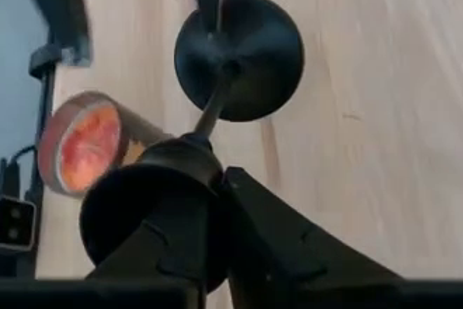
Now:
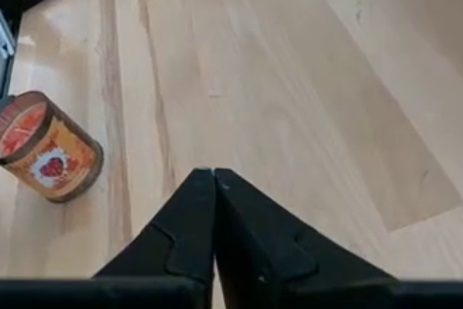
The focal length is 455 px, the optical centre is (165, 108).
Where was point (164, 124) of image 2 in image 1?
[273, 137]
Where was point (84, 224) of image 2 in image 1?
hidden
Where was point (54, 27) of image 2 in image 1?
out of view
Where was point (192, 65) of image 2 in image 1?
[316, 49]
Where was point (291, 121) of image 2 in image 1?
out of view
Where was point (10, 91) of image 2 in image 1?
hidden
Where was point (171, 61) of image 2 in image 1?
hidden
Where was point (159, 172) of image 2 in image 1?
hidden
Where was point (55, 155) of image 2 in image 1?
hidden
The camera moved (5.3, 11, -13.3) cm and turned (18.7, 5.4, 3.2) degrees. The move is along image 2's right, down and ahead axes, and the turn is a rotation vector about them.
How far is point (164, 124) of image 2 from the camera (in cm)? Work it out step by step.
Same point in image 1: (273, 137)
Lens distortion: small
Corrected for the turn = (273, 137) rotated by (-18.7, -5.4, -3.2) degrees = (240, 287)
Shift in y = 287 - 124 = 163 px
Pixels from centre = 287 - 108 = 179 px
Depth = (focal length × move down - pixels from centre × move ahead) / shift = (455 × 11 - 179 × (-13.3)) / 163 = (5005 - (-2380.7)) / 163 = 7385.7 / 163 = 45.3 cm
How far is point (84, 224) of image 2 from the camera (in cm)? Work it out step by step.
Same point in image 1: hidden, so can't triangulate
Depth by eye ≈ 42.5 cm
